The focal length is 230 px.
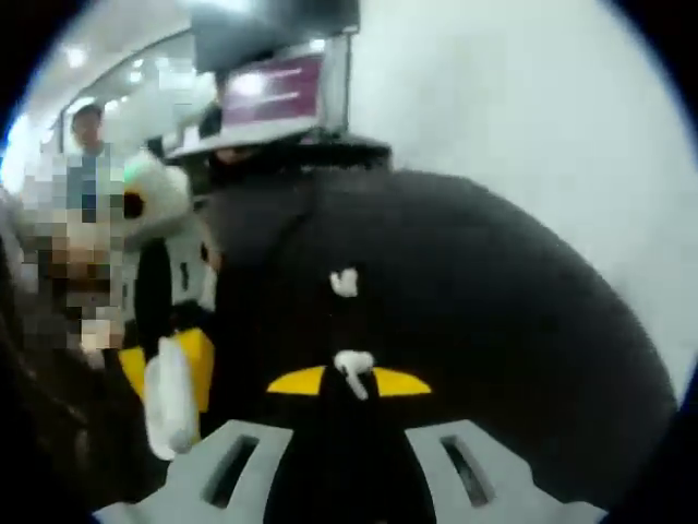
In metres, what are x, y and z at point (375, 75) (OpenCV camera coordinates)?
(0.172, -1.257, 1.166)

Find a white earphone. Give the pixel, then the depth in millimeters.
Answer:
[352, 369], 127 millimeters

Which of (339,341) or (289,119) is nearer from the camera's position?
(339,341)

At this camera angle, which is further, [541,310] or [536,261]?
[536,261]

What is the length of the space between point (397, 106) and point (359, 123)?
2.533 feet

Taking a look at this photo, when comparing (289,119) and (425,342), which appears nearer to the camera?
(425,342)

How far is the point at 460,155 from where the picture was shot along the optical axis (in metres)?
0.664

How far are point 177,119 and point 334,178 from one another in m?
2.733

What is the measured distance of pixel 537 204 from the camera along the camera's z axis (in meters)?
0.404

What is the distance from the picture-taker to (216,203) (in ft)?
1.209

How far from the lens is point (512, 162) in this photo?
454 mm

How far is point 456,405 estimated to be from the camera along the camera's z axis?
11.2 centimetres

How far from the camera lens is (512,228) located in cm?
33.8

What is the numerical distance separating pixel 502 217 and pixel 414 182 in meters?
0.218

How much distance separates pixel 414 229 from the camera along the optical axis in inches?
11.79

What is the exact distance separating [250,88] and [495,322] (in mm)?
844

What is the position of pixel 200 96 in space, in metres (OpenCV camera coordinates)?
(-1.663, -1.852, 1.645)

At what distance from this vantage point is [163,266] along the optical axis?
0.127m
